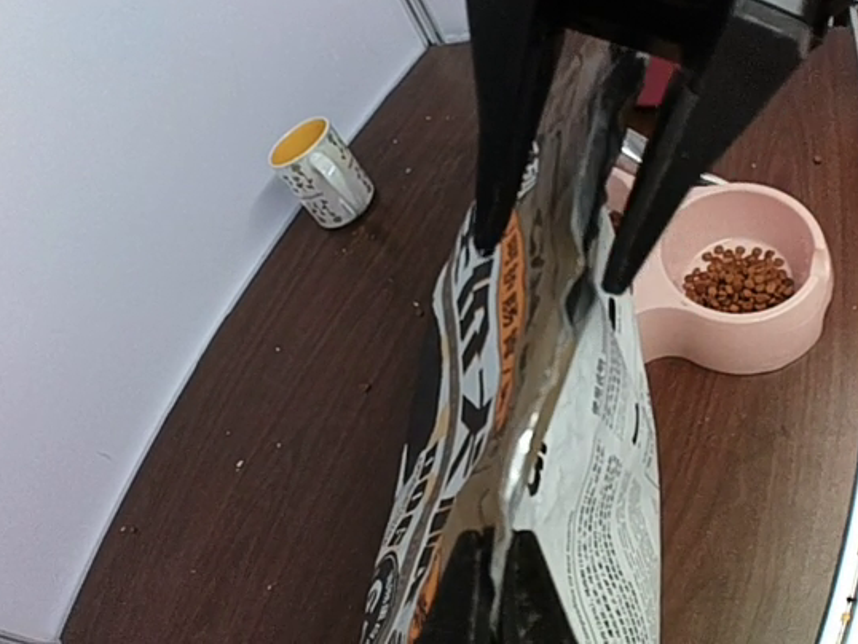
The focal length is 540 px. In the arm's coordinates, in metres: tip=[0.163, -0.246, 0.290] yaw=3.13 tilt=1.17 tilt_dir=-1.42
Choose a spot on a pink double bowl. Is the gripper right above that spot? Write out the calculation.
Pink double bowl: pixel (729, 214)
Where the gripper would land: (571, 591)
Offset right in the image ≈ 0.118 m
Offset up in the image ≈ 0.298 m
Image right, in the arm's axes = (cos(yaw), sin(yaw)) = (cos(3.13), sin(3.13)) = (-1.000, 0.012)
Image up, in the arm's axes = (-sin(yaw), cos(yaw)) = (-0.012, -1.000)
Move = offset right × image right + offset up × image up = 0.118 × (-1.000, 0.012) + 0.298 × (-0.012, -1.000) = (-0.122, -0.297) m
New position = tip + move = (0.163, -0.246) + (-0.122, -0.297) = (0.041, -0.543) m
Length of the move = √((-0.122)² + (-0.297)²) = 0.321 m
Lined up (within 0.02 m)? 0.321 ≥ 0.02, so no
